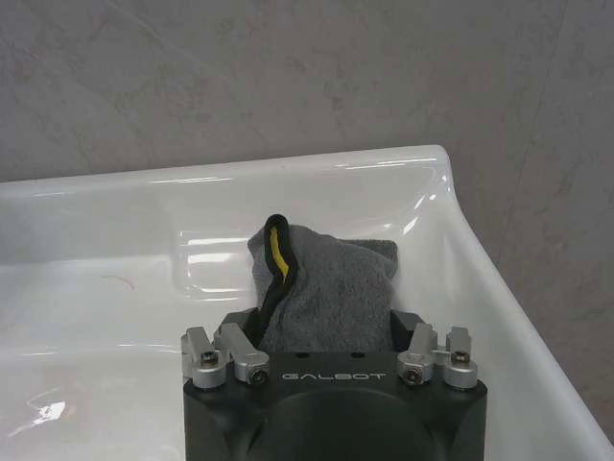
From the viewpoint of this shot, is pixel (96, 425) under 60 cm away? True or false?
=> true
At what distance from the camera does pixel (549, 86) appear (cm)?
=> 27.9 cm
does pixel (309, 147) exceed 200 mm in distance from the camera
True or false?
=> true
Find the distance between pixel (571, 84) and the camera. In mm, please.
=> 278 mm
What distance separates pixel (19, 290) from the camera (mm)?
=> 301 mm
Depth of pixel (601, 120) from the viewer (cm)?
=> 29.4 cm
